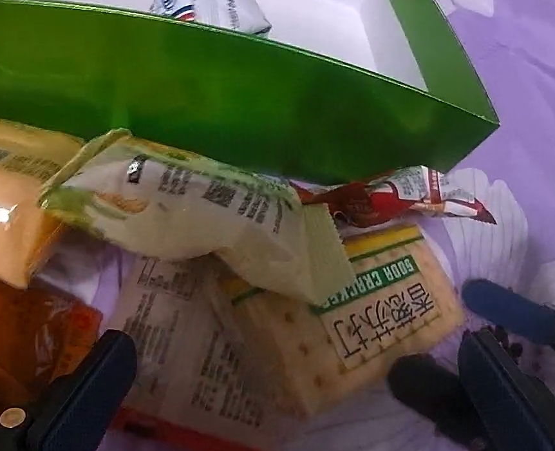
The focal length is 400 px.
Find the distance between the spot at pixel x=429, y=7 and the camera.
7.9 inches
Find the distance between the spot at pixel x=75, y=71 and the camera.
4.6 inches
Find the distance between the spot at pixel x=201, y=175 and the camera.
4.2 inches
